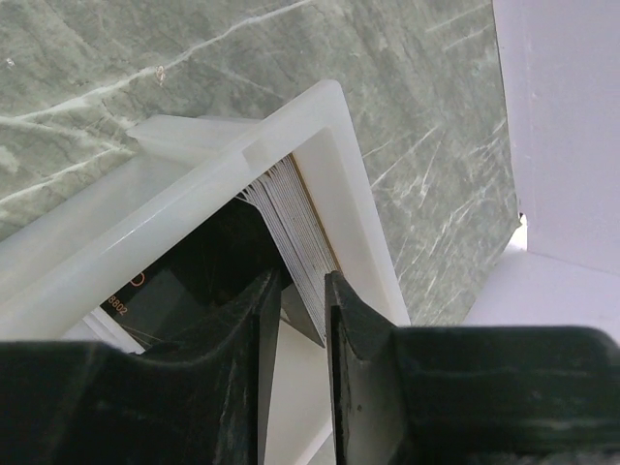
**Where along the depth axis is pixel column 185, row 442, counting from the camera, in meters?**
approx. 0.057 meters

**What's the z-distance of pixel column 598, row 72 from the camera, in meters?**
approx. 0.311 meters

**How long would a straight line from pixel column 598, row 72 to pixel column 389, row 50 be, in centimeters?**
approx. 20.2 centimeters

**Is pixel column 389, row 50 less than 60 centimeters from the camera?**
yes

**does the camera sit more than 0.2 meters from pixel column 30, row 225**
no

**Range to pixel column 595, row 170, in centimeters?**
approx. 38.1 centimeters

